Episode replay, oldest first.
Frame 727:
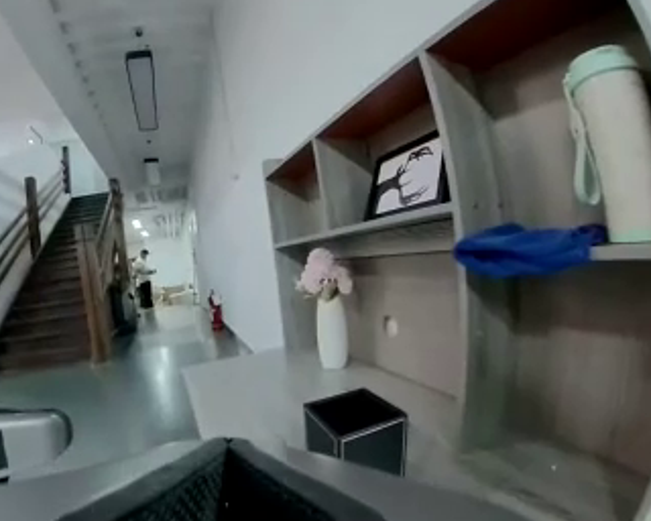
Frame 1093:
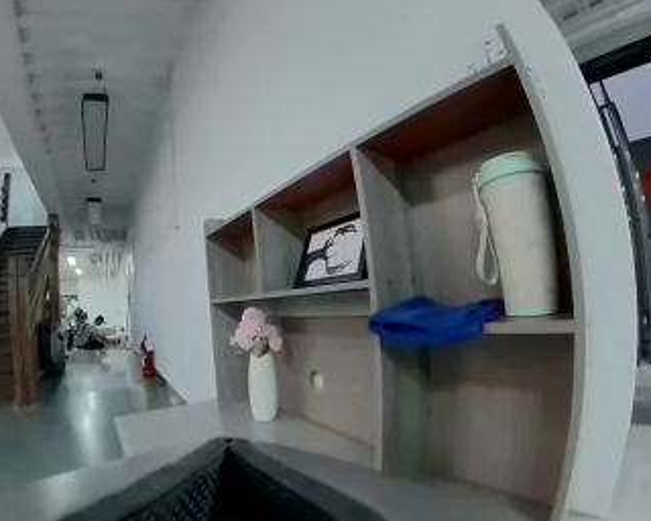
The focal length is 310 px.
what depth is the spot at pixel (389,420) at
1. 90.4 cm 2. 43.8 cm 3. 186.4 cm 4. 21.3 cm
2. 43.8 cm
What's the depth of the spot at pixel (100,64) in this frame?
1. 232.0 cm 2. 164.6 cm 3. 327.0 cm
2. 164.6 cm
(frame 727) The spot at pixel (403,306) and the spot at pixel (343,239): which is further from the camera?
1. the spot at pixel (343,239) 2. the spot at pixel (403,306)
1. the spot at pixel (343,239)
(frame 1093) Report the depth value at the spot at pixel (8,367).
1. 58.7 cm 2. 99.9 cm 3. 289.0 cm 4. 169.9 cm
4. 169.9 cm
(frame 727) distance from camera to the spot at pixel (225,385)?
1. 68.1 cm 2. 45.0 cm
1. 68.1 cm
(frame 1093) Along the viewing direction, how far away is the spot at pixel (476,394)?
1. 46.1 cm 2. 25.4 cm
1. 46.1 cm
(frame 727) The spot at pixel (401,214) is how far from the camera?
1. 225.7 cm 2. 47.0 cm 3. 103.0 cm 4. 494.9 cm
2. 47.0 cm
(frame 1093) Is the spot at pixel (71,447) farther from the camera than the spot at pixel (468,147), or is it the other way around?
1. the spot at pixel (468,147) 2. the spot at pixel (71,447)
2. the spot at pixel (71,447)
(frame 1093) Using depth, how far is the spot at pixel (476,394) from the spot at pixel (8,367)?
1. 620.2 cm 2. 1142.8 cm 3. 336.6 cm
3. 336.6 cm
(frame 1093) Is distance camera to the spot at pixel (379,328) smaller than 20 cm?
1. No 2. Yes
1. No
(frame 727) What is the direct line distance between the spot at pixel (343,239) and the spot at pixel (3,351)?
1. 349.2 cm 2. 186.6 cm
1. 349.2 cm
